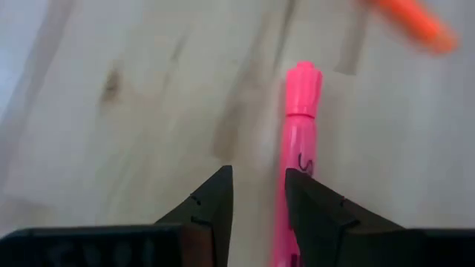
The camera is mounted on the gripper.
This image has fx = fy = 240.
- In the horizontal range covered by the orange marker at 408,11 and the pink marker at 304,75, is the pink marker at 304,75 at the right or left end?
A) left
B) right
- A)
- If I put my fingers on the left side of the pink marker at 304,75, from the camera's view, are they between the pink marker at 304,75 and the orange marker at 408,11?
A) yes
B) no
- B)
